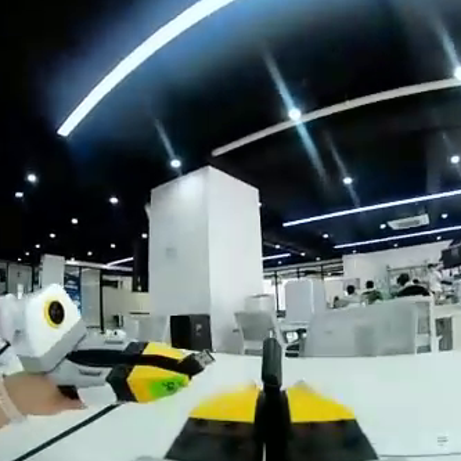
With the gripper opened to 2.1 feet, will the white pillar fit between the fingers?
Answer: No
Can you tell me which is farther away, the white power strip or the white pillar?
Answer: The white pillar
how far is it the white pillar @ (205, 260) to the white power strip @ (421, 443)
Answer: 9.4 feet
